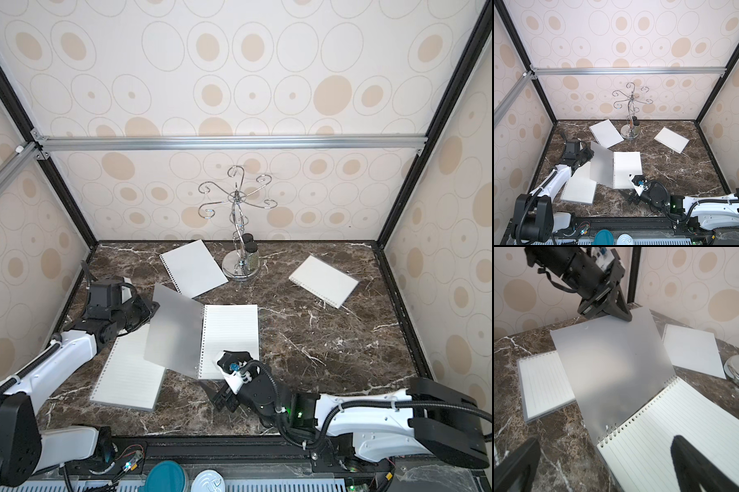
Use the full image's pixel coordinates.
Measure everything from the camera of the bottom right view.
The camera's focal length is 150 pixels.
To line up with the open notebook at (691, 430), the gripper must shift right.
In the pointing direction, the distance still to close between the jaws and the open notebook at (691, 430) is 0.131 m.
